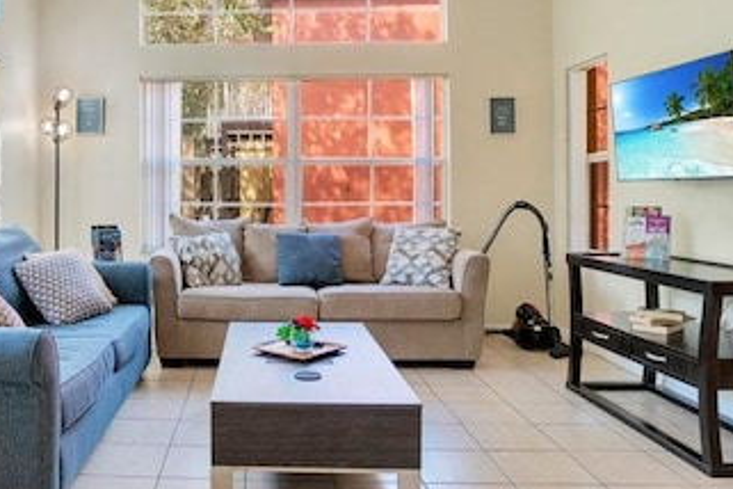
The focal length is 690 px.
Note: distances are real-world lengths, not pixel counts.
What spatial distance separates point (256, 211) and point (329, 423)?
10.4 ft

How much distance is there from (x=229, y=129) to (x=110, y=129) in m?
0.93

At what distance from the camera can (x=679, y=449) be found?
331 cm

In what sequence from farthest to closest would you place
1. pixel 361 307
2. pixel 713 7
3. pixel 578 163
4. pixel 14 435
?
pixel 578 163 > pixel 361 307 > pixel 713 7 > pixel 14 435

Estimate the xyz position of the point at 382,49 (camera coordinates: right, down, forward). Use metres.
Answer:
(0.10, -1.51, 5.29)

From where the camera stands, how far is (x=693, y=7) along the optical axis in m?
3.85

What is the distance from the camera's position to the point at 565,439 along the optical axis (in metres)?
3.42

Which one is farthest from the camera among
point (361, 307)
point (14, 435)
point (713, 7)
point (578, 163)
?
point (578, 163)

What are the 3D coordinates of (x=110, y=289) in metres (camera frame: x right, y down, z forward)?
(-1.46, 0.26, 3.76)

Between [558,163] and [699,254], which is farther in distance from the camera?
[558,163]

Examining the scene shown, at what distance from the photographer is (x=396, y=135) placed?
216 inches

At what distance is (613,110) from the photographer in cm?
432

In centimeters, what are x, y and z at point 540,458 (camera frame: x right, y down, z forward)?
(68, 87, 318)

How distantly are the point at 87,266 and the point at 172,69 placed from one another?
81.9 inches

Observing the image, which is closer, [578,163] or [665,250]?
[665,250]

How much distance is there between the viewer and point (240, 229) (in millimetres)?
4869

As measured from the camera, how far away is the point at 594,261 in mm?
3913

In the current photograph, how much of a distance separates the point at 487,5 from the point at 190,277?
305 centimetres

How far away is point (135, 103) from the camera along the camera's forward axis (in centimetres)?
502

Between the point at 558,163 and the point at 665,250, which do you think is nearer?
the point at 665,250

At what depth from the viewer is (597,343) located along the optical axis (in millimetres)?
3839

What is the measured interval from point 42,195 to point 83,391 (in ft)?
10.1

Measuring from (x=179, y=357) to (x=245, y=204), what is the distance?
1534mm
